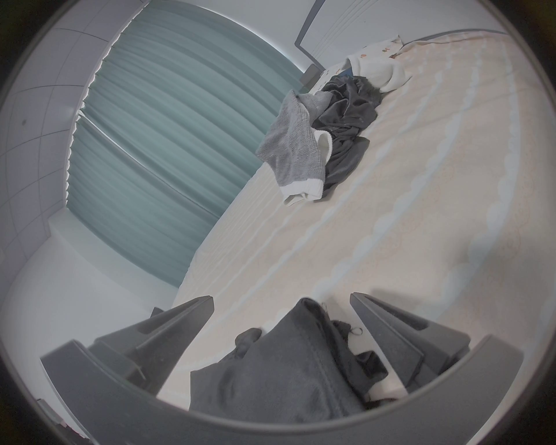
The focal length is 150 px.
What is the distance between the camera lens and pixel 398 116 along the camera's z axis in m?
0.170

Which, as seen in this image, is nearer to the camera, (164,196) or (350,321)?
(350,321)

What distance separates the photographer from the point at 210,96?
104.3 cm

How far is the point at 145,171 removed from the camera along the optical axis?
1249 mm

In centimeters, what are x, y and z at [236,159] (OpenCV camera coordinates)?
(-40.8, -62.9, 138.5)

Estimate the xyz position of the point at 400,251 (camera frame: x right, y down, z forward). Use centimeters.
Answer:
(9.8, 2.3, 9.8)

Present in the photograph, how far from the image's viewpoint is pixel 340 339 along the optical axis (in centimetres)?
8.7

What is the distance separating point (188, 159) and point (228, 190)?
0.524 m

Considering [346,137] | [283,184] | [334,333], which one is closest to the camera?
[334,333]

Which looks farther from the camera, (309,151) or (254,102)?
(254,102)

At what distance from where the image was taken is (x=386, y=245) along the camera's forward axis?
4.37 inches

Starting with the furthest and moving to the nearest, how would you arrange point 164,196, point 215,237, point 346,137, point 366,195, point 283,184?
point 164,196 → point 215,237 → point 283,184 → point 346,137 → point 366,195

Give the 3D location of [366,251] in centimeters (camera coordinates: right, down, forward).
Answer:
(8.2, 2.6, 12.5)

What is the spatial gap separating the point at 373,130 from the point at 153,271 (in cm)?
289.2

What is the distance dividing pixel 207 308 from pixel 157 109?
184.8cm

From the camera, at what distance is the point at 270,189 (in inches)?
19.11

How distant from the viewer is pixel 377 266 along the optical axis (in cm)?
10.9

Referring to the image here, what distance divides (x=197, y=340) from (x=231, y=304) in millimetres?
170

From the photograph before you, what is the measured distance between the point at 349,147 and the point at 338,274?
19.5 centimetres

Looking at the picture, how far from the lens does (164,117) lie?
3.423 feet

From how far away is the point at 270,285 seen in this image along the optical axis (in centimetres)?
20.6

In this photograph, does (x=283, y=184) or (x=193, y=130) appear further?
(x=193, y=130)

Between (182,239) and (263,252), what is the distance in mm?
1888
